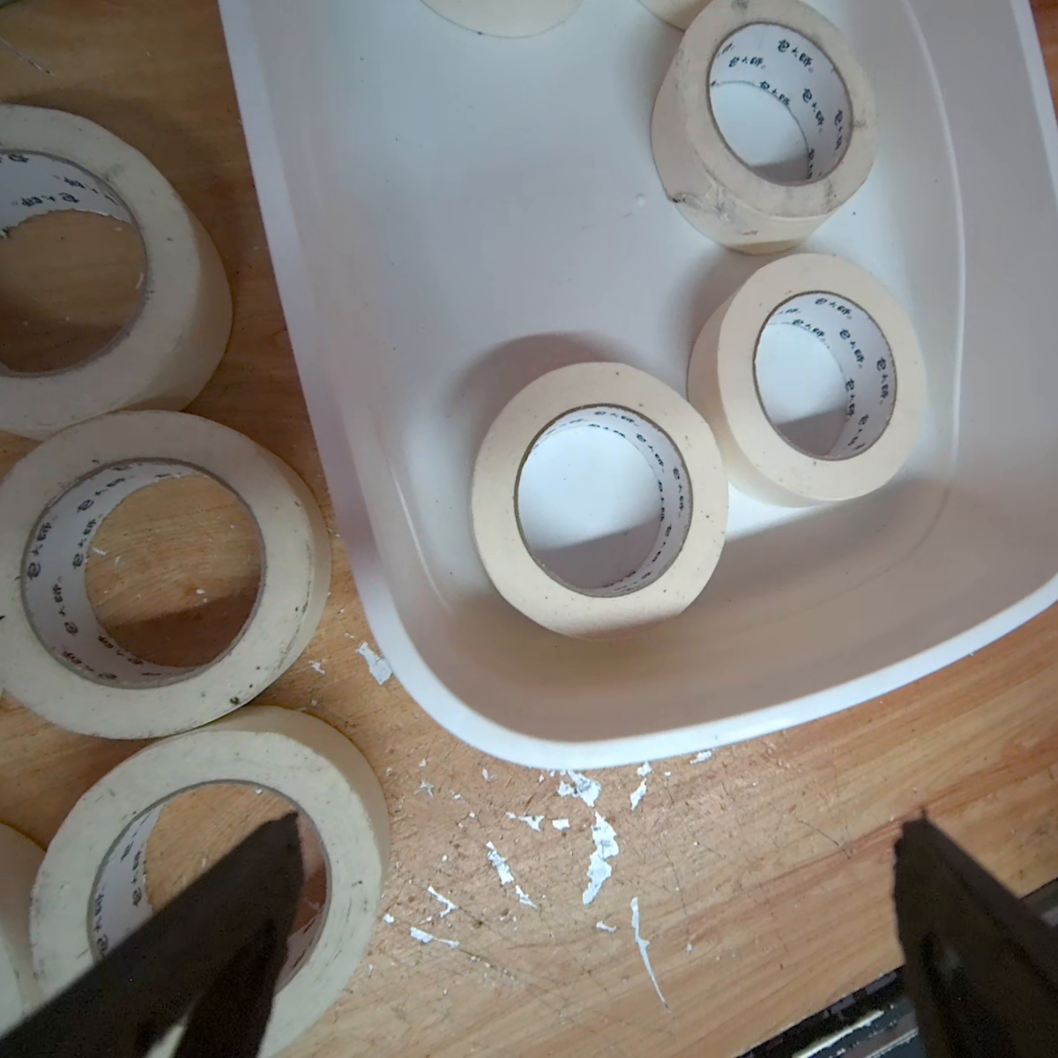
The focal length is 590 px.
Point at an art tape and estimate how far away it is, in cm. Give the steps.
Pixel: (77, 677)
Opposite edges: (88, 422), (204, 722)
Apparent size = sqrt((204 - 88)**2 + (722 - 422)**2) = 322 px
Real size ~ 11.3 cm
Depth = focal length * real size / apparent size = 590 * 11.3 / 322 = 20.7 cm
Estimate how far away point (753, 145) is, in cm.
33.2
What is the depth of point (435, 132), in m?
0.291
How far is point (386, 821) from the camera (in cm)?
26.0
